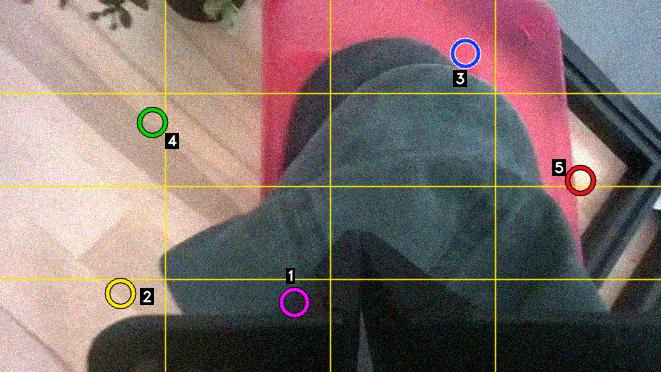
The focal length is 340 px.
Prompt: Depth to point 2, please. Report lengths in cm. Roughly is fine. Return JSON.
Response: {"value_cm": 22}

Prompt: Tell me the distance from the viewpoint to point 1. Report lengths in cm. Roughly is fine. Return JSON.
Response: {"value_cm": 6}

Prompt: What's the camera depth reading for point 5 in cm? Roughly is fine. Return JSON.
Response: {"value_cm": 29}

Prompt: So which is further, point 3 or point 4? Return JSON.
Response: {"value": "point 3"}

